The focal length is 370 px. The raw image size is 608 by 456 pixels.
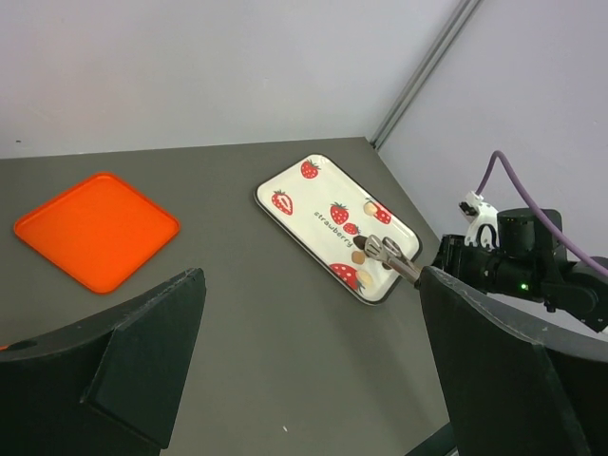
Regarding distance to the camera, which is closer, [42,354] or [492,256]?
[42,354]

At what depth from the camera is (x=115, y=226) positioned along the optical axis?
62.7cm

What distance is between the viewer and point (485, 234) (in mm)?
560

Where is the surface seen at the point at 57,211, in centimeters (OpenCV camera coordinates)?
(-41.4, -2.8, 60.4)

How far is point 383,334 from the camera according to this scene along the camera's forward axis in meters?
0.702

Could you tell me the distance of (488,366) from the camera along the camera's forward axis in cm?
9.1

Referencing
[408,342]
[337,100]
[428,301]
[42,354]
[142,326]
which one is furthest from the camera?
[337,100]

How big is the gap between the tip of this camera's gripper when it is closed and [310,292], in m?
0.559

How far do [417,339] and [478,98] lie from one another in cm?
55.5

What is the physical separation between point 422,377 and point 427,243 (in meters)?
0.339

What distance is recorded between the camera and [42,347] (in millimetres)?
72

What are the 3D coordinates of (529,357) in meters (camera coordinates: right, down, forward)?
(0.044, 0.026, 0.073)

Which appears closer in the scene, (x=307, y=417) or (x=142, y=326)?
(x=142, y=326)

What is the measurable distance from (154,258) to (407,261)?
0.456 m

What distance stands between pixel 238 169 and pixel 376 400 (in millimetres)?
535

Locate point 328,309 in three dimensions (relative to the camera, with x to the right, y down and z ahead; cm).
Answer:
(3.6, 15.0, 69.1)

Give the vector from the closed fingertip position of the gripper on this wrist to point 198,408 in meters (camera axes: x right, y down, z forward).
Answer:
(-0.156, 0.232, 0.367)

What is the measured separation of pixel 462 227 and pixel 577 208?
261mm

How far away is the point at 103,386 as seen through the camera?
0.259 ft

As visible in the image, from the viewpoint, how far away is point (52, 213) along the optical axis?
59.9cm

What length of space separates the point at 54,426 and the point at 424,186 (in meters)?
1.022

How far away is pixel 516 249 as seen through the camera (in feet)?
1.551

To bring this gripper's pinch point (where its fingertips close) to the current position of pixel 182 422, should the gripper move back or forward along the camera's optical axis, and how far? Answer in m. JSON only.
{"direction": "forward", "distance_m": 0.350}

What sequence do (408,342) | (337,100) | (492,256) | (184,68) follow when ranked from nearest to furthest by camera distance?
(492,256) < (184,68) < (408,342) < (337,100)

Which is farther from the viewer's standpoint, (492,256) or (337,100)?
(337,100)

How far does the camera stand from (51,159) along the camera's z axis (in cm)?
66.0

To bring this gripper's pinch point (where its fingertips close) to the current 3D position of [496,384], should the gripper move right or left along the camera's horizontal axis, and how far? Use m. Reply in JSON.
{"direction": "right", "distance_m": 0.044}
